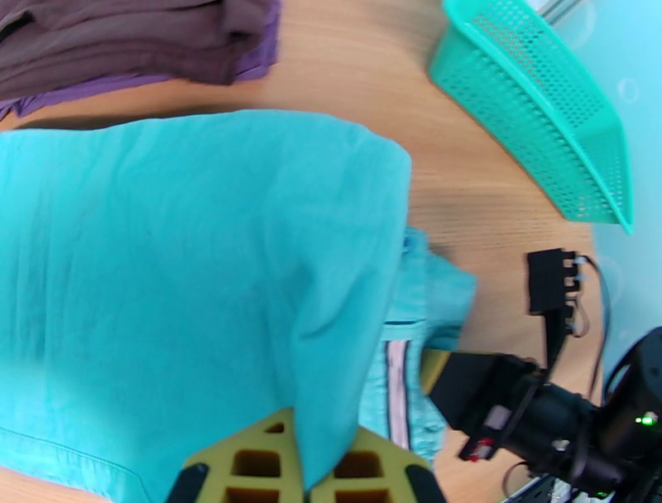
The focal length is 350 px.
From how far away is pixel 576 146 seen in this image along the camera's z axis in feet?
0.832

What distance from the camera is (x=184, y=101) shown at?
0.259 metres

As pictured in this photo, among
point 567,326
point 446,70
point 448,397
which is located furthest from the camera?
point 446,70

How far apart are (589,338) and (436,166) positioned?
1.107 feet

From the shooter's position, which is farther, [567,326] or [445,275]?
[445,275]

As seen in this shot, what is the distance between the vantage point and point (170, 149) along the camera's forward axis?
198 millimetres

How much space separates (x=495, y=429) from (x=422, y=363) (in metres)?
0.088

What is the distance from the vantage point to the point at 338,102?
297 mm

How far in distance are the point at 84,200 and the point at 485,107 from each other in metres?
0.383

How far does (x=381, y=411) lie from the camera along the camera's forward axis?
23.5cm

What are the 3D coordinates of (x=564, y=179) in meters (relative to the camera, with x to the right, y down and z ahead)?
(0.299, -0.087, 0.316)

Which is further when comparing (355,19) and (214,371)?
(355,19)

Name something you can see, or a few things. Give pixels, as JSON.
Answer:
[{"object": "trousers", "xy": [207, 248]}]

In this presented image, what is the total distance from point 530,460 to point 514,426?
36 mm

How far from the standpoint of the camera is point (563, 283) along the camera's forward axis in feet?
0.567

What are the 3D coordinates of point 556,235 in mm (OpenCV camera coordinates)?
(311, -23, 356)

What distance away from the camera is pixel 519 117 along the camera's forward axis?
29.2 cm

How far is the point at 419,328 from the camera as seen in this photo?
25.2 centimetres
